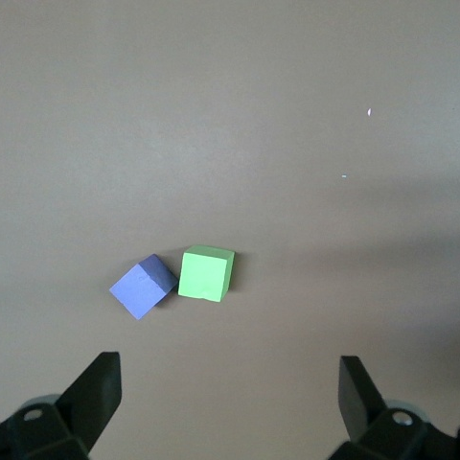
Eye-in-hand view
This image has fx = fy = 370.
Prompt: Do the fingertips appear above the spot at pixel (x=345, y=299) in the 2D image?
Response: No.

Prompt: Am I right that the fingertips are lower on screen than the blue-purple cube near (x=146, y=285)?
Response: Yes.

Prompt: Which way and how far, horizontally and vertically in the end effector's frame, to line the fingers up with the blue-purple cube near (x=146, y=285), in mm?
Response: You'd move 139 mm to the left and 38 mm down.

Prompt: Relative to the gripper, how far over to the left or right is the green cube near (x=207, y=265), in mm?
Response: About 52 mm to the left.

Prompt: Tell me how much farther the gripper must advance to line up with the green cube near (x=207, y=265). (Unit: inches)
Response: About 13.1 in along the axis.

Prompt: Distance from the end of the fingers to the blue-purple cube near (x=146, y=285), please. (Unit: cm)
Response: 37.3 cm away.

